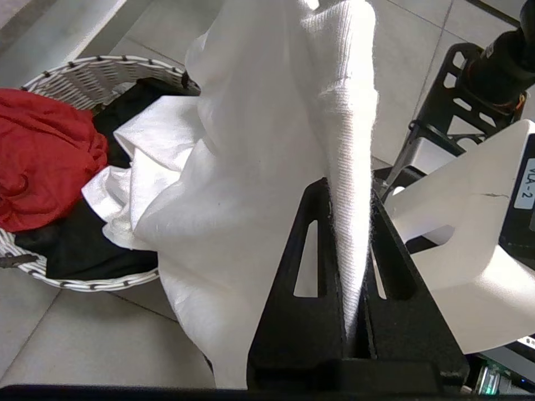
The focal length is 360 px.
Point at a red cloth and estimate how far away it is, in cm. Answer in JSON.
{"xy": [41, 156], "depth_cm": 48.3}
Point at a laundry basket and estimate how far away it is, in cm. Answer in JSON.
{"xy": [83, 82], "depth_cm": 60.5}
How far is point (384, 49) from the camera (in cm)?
116.9
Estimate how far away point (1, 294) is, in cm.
73.8
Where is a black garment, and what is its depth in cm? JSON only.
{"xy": [86, 258], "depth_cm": 49.7}
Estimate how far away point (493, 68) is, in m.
0.511
